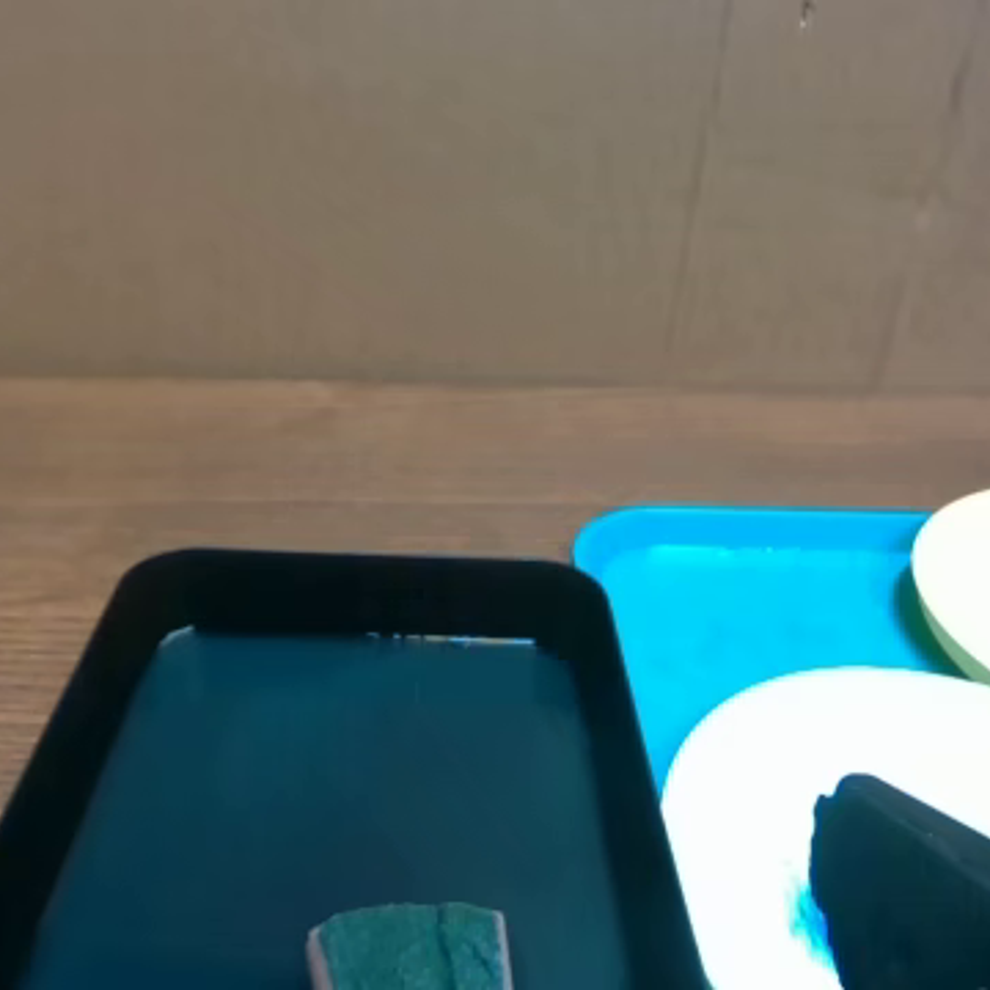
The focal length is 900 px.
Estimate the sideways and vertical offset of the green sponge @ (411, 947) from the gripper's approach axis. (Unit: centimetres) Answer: right 0.7 centimetres / down 13.0 centimetres
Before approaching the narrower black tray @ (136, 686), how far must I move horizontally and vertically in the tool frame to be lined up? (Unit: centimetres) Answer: left 9.6 centimetres / down 14.5 centimetres
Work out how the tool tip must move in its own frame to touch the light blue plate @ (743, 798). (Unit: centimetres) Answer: right 11.6 centimetres / down 14.3 centimetres / forward 14.6 centimetres
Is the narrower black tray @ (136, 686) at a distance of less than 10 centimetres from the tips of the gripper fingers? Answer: no
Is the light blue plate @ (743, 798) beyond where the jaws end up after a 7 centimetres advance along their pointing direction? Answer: yes
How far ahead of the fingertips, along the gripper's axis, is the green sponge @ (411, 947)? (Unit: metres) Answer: about 0.082 metres
